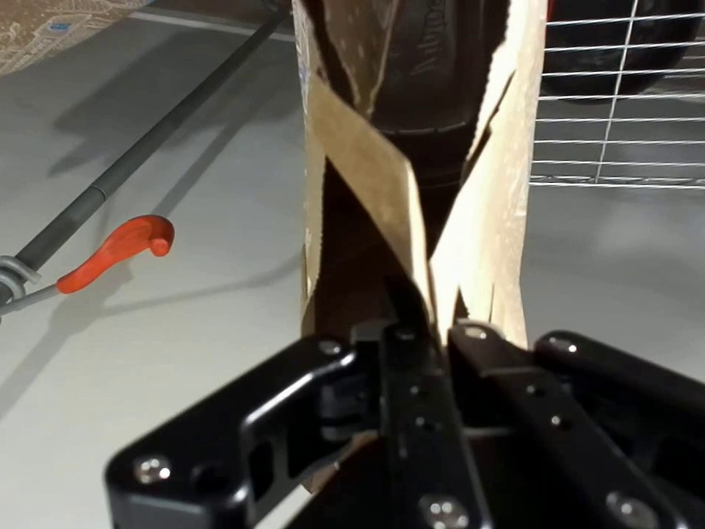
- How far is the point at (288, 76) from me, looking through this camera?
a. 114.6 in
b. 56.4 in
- b
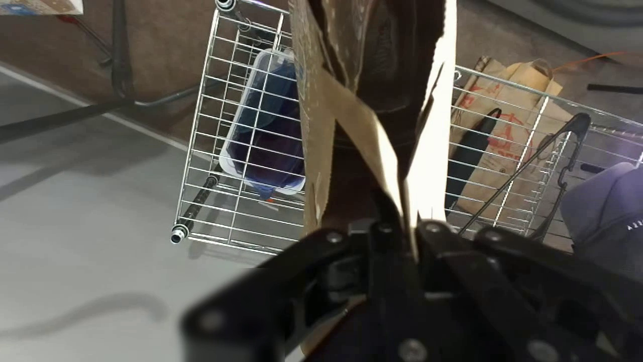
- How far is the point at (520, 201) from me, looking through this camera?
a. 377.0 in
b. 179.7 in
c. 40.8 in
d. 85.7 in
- c
